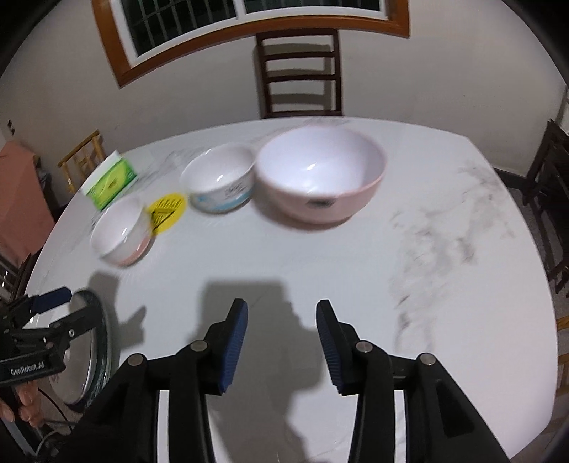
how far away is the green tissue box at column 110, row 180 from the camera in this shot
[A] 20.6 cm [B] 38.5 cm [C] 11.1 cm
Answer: [B]
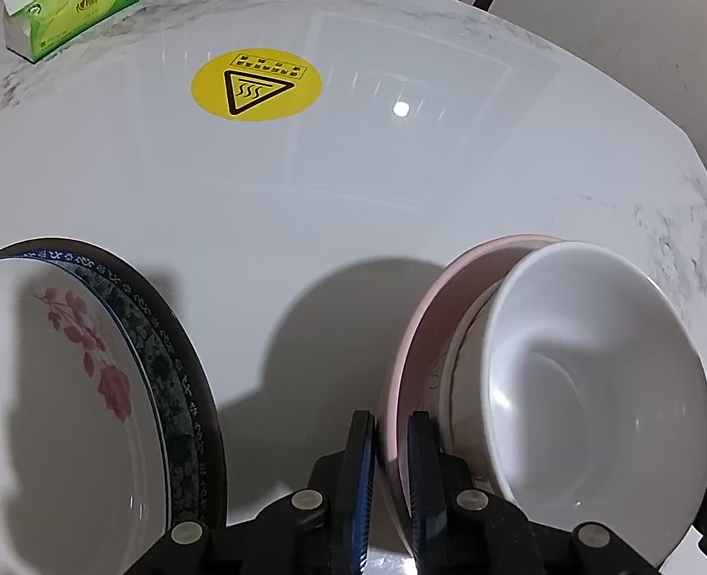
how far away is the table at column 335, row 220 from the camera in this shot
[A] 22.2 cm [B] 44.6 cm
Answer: [A]
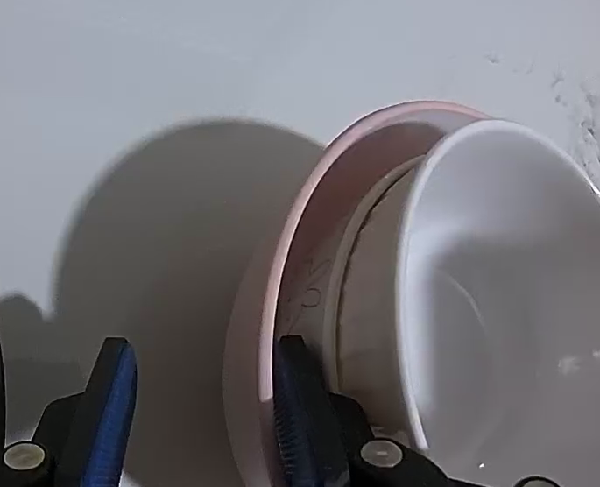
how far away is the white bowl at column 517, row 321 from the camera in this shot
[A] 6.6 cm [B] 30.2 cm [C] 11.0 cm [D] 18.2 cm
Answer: [D]
